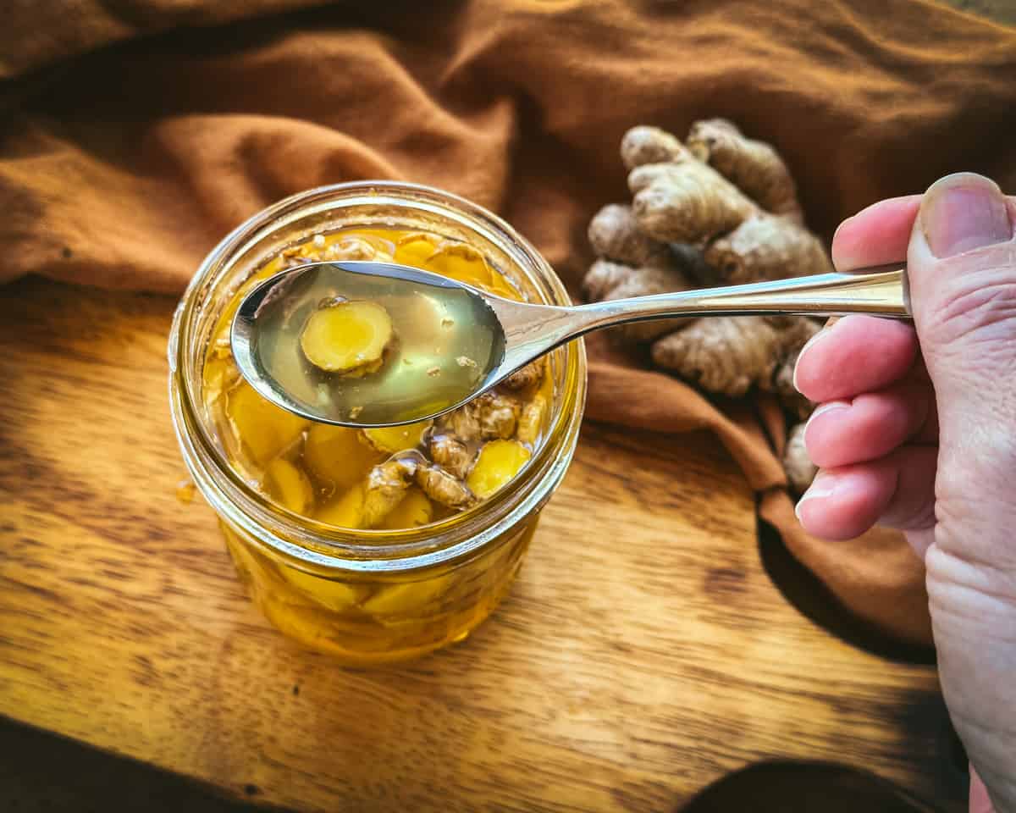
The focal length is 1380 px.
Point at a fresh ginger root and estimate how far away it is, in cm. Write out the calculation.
Pixel: (708, 247)
Opposite edges: (662, 131), (797, 472)
Apparent span = √((797 - 662)² + (472 - 131)²) = 367 px
Real span ≈ 9.2 cm
Distance from the camera = focal length · real span / apparent span = 1380 · 9.2 / 367 = 34.6 cm
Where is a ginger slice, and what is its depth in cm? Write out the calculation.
Pixel: (346, 336)
Opposite edges: (300, 345), (392, 329)
Apparent span = √((392 - 300)² + (345 - 329)²) = 93 px
Real span ≈ 1.8 cm
Distance from the camera = focal length · real span / apparent span = 1380 · 1.8 / 93 = 26.7 cm
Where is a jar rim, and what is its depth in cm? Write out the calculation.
Pixel: (369, 540)
Opposite edges: (177, 312), (552, 489)
Apparent span = √((552 - 177)² + (489 - 312)²) = 415 px
Real span ≈ 7.6 cm
Distance from the camera = focal length · real span / apparent span = 1380 · 7.6 / 415 = 25.3 cm
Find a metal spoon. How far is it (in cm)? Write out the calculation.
Pixel: (484, 332)
Opposite edges: (235, 357), (906, 286)
Apparent span = √((906 - 235)² + (357 - 286)²) = 675 px
Real span ≈ 12.7 cm
Distance from the camera = focal length · real span / apparent span = 1380 · 12.7 / 675 = 26.0 cm
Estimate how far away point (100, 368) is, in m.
0.326
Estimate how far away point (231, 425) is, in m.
0.263
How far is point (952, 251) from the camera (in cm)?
25.2
